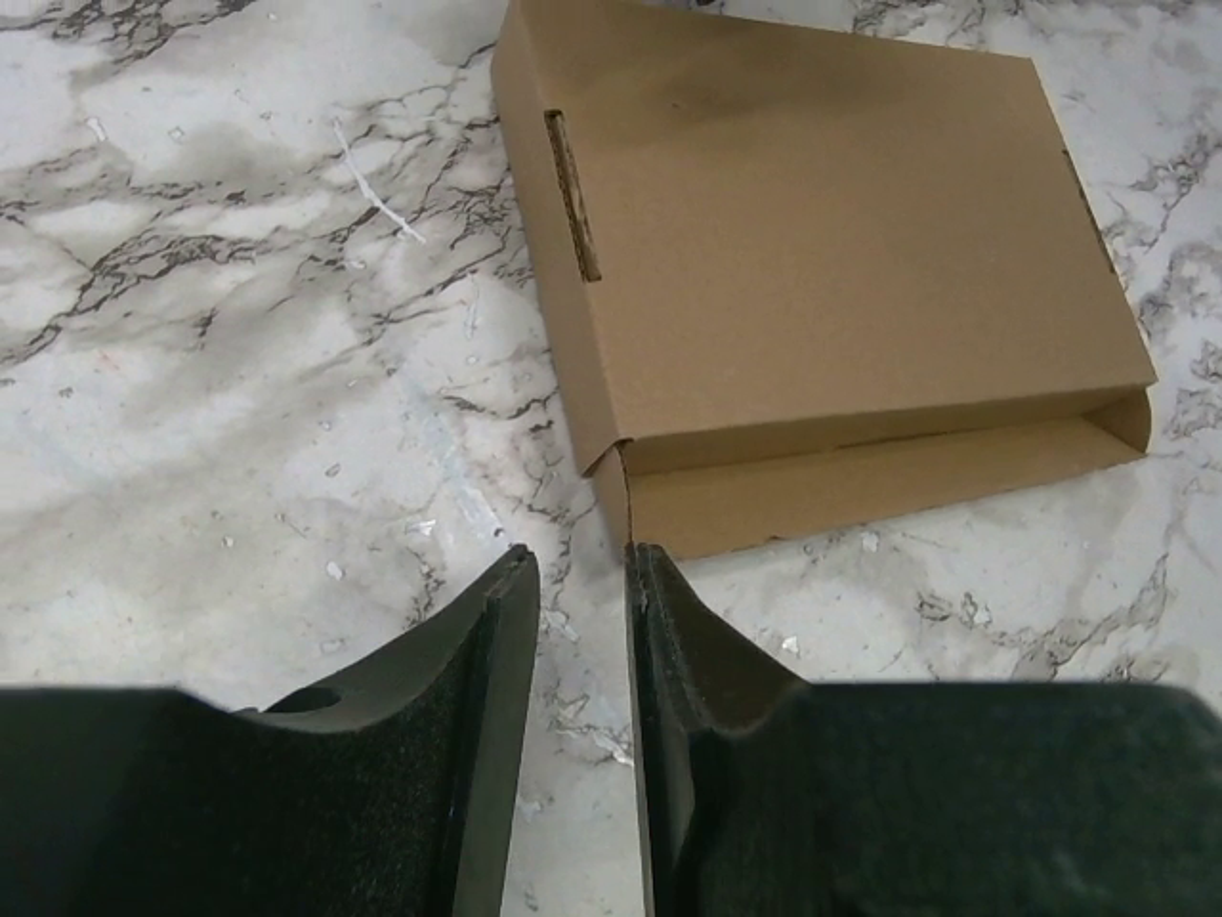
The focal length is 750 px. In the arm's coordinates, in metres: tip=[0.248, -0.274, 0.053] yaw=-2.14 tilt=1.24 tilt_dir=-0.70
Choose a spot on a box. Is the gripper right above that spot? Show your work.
Box: at (833, 304)
Where the gripper would land: (531, 597)
Offset right in the image ≈ 0.073 m
Offset up in the image ≈ 0.077 m
Image right, in the arm's axes = (cos(yaw), sin(yaw)) = (cos(-2.14), sin(-2.14)) = (-0.539, -0.842)
Image up, in the arm's axes = (-sin(yaw), cos(yaw)) = (0.842, -0.539)
Move = offset right · image right + offset up · image up = 0.073 · (-0.539, -0.842) + 0.077 · (0.842, -0.539) = (0.025, -0.103) m
Target = tip + move = (0.248, -0.274) + (0.025, -0.103) = (0.273, -0.377) m
Length of the move = √(0.025² + (-0.103)²) = 0.106 m
Lined up (within 0.02 m)? 0.106 ≥ 0.02, so no
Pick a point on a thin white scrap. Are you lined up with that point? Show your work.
Thin white scrap: at (371, 195)
Where the gripper would land: (531, 597)
Offset right in the image ≈ -0.049 m
Offset up in the image ≈ 0.105 m
Image right, in the arm's axes = (cos(yaw), sin(yaw)) = (cos(-2.14), sin(-2.14)) = (-0.539, -0.842)
Image up, in the arm's axes = (-sin(yaw), cos(yaw)) = (0.842, -0.539)
Move = offset right · image right + offset up · image up = -0.049 · (-0.539, -0.842) + 0.105 · (0.842, -0.539) = (0.115, -0.015) m
Target = tip + move = (0.248, -0.274) + (0.115, -0.015) = (0.363, -0.289) m
Length of the move = √(0.115² + (-0.015)²) = 0.116 m
Lined up (within 0.02 m)? 0.116 ≥ 0.02, so no
